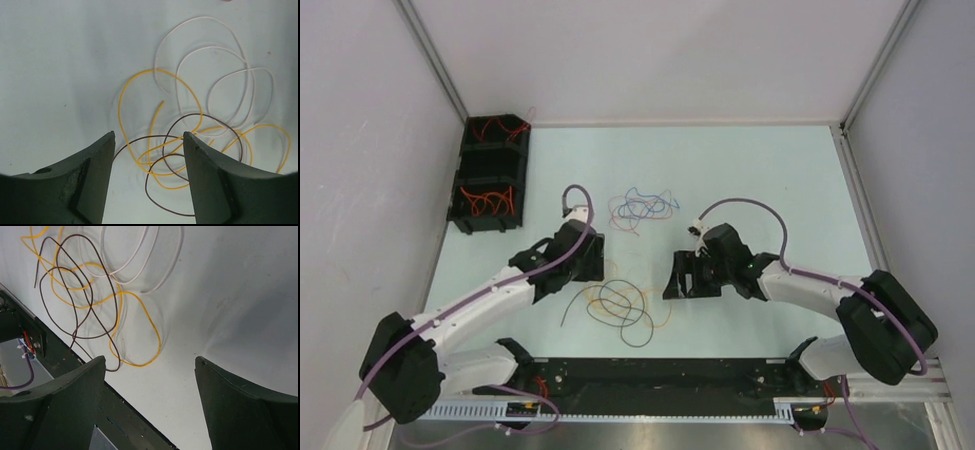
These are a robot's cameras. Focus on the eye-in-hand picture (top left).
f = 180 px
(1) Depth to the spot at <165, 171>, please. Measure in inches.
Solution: about 9.4 inches
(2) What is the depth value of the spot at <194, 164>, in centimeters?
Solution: about 11.4 centimeters
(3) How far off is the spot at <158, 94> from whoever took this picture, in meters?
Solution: about 0.223 meters
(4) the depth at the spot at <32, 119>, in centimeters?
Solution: about 21.3 centimeters
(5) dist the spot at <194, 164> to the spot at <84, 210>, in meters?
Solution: about 0.067 meters
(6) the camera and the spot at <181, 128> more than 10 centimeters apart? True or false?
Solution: true
